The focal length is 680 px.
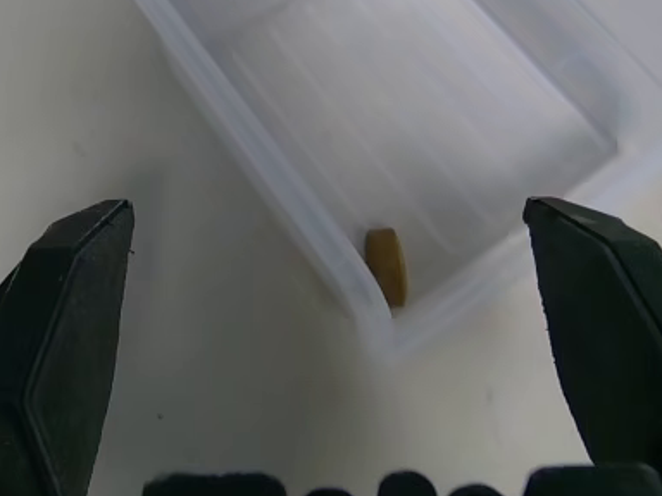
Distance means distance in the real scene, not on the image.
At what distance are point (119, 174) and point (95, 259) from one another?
0.255 ft

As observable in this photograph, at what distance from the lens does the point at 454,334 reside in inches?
6.69

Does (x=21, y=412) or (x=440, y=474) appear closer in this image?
(x=21, y=412)

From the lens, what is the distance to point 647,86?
19.2 centimetres

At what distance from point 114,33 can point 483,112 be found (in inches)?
4.25

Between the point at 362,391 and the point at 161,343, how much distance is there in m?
0.05

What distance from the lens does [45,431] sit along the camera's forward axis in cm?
7.9

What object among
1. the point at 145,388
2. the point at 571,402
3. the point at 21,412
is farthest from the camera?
the point at 145,388

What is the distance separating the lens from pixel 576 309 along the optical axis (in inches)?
4.30

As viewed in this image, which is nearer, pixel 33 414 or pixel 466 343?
pixel 33 414

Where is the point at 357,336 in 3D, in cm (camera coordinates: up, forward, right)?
(-2.1, 16.8, 0.6)

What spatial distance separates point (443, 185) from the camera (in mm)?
181

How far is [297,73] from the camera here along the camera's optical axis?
18.9 cm

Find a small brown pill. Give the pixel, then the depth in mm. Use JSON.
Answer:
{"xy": [387, 262], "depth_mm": 170}

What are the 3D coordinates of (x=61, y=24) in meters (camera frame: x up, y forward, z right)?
(0.065, 0.189, -0.079)

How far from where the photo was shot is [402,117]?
18.7 cm

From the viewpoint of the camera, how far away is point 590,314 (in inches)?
4.15

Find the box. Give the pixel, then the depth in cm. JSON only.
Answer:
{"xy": [426, 64], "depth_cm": 19.4}

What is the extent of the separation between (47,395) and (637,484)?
6.3 cm
